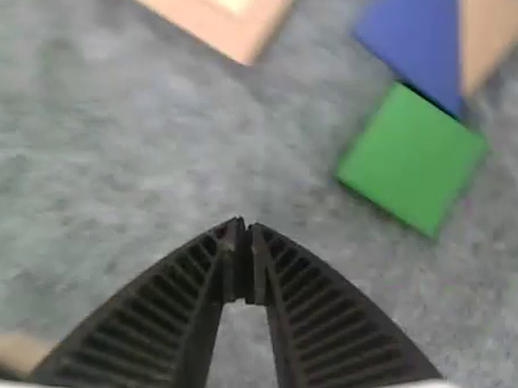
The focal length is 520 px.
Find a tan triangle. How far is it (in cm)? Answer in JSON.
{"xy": [493, 18], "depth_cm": 16.1}
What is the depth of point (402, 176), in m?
0.16
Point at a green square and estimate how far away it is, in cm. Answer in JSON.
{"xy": [413, 159], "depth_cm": 16.4}
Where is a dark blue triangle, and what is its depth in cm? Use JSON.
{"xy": [422, 16], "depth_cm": 15.8}
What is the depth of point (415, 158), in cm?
16.4
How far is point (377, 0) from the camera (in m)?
0.16
